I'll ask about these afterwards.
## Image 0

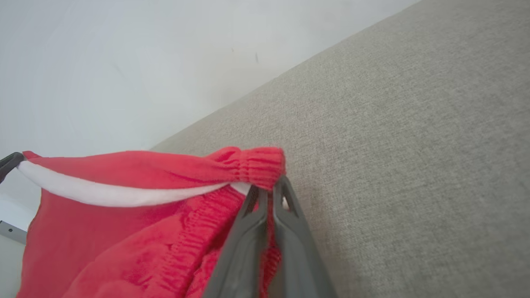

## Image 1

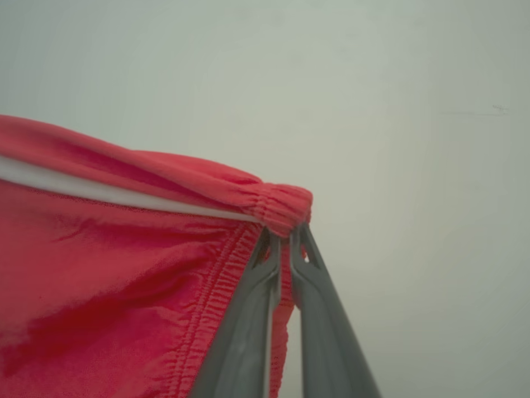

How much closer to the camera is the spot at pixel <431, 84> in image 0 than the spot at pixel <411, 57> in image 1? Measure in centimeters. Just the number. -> 33.1
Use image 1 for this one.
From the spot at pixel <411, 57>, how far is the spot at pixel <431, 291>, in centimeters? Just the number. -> 41.1
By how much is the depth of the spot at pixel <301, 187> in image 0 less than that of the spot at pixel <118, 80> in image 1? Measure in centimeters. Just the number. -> 45.4
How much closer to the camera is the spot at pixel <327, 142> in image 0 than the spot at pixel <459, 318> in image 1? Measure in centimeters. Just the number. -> 25.0
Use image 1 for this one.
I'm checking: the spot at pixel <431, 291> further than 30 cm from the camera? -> yes
